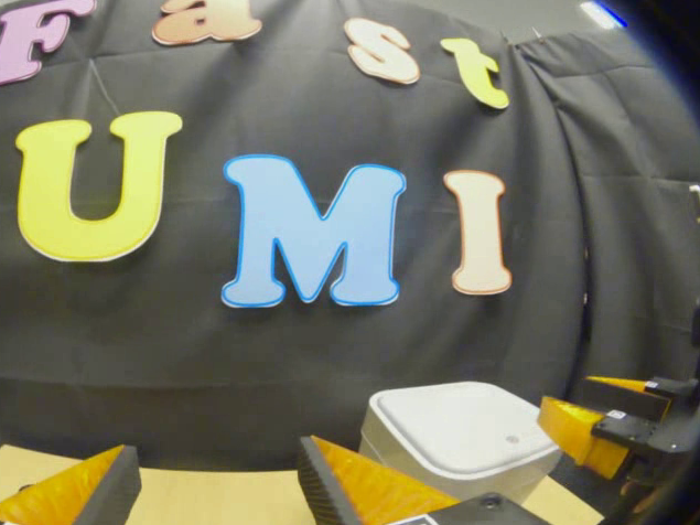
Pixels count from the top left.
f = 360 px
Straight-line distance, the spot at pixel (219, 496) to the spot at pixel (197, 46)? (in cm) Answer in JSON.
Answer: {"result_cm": 114.8}
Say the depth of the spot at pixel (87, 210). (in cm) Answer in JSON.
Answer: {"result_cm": 56.4}
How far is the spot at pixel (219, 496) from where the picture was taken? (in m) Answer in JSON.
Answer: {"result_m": 0.494}
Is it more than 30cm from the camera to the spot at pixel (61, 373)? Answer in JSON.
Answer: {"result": true}
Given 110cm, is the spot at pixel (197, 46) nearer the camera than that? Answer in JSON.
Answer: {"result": true}
